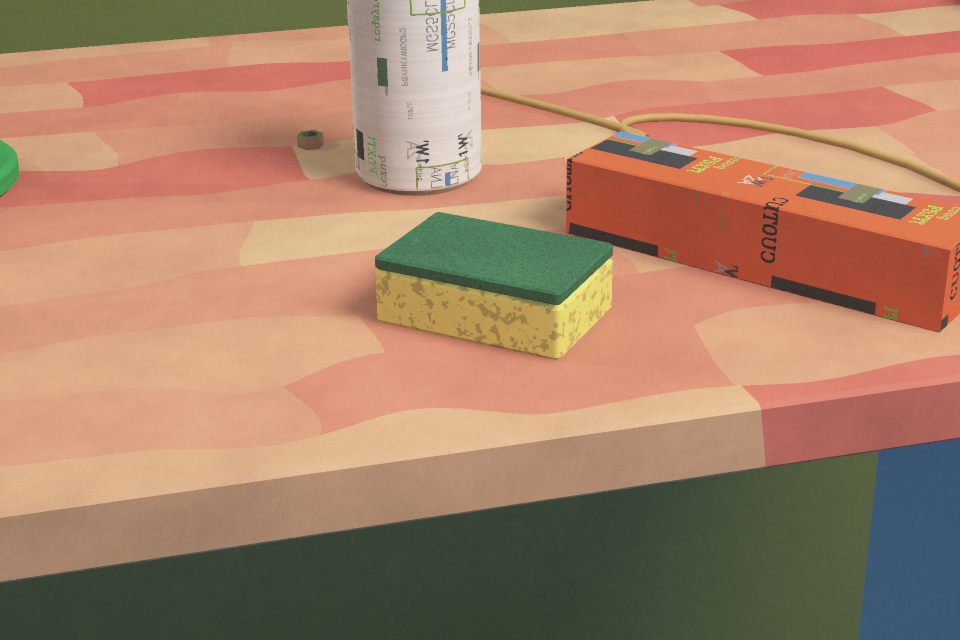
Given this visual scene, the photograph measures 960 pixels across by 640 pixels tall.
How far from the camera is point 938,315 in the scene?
2.153 feet

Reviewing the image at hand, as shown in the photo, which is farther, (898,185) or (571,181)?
(898,185)

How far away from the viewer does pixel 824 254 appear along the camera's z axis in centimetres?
67.8

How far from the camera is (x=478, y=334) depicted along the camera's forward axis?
2.144ft

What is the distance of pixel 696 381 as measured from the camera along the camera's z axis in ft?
2.050

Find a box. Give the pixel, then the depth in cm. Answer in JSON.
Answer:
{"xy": [771, 226], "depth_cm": 68.9}

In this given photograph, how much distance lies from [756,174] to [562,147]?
17.2 cm

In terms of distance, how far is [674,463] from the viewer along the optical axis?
23.96 inches

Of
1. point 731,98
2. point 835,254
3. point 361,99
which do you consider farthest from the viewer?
point 731,98

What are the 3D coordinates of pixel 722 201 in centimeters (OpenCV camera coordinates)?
(10.7, -5.2, 70.0)

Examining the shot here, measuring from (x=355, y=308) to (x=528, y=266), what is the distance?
0.085m

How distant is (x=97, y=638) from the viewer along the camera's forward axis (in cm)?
146.7

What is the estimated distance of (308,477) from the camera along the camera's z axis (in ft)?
1.875

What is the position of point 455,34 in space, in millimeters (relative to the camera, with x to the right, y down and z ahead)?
(-12, -140, 775)

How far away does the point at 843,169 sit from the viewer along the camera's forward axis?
0.833 meters

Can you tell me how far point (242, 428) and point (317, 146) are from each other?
30.7 centimetres

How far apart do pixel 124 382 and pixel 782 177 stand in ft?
0.999

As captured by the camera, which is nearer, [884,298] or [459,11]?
[884,298]
